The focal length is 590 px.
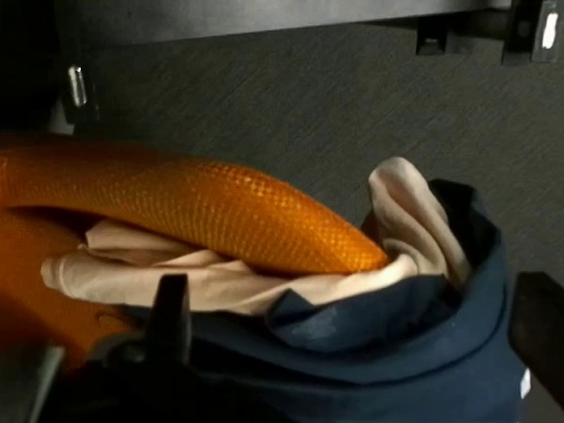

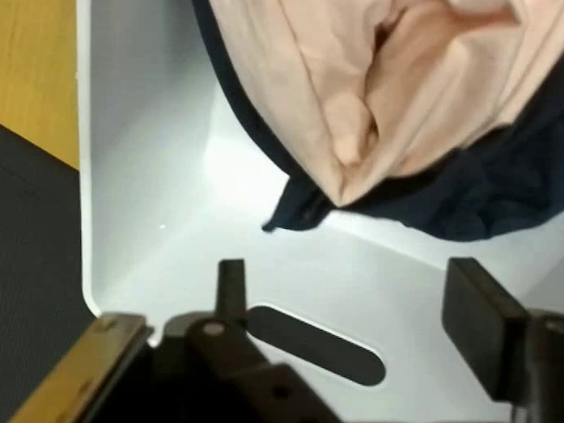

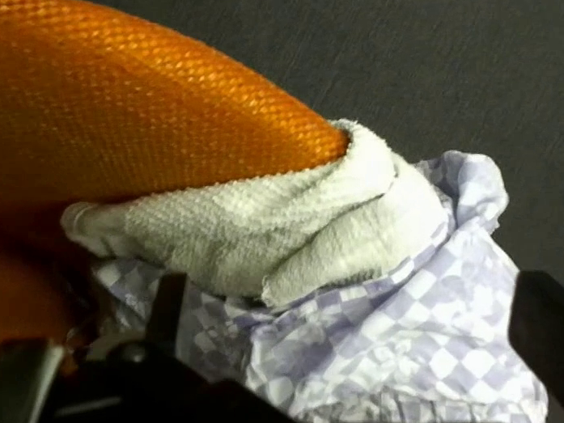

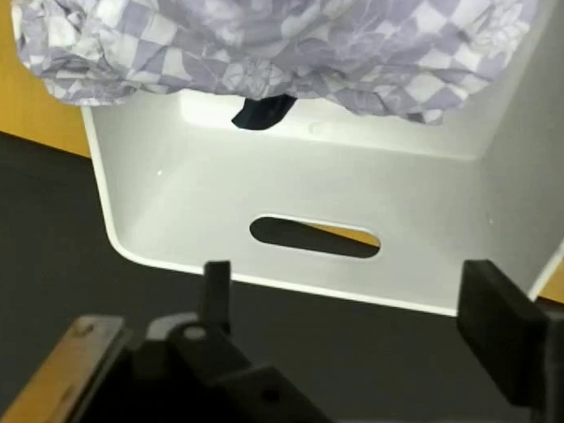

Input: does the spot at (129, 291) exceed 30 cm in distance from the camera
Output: Yes.
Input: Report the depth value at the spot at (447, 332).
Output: 55.9 cm.
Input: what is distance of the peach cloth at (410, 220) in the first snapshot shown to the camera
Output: 42.6 cm.
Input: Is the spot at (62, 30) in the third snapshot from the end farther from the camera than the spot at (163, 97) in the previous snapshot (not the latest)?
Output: Yes.
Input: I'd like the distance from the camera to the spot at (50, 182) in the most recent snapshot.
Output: 57.3 cm.
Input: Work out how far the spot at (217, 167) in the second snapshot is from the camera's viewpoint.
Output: 43.8 cm.
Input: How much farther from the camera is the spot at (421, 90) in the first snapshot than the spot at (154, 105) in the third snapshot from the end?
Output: 82.2 cm.
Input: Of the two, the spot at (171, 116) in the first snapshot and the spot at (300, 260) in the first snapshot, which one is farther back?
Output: The spot at (171, 116) in the first snapshot.
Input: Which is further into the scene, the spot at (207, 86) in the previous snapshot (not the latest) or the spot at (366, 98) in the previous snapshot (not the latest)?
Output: The spot at (366, 98) in the previous snapshot (not the latest).
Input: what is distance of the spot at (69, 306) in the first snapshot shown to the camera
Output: 65.0 cm.
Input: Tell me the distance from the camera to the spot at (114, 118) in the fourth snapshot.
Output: 38.2 cm.
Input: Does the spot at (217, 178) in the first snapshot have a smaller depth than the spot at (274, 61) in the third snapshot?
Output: Yes.
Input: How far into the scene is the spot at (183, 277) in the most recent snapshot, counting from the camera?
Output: 54.2 cm.
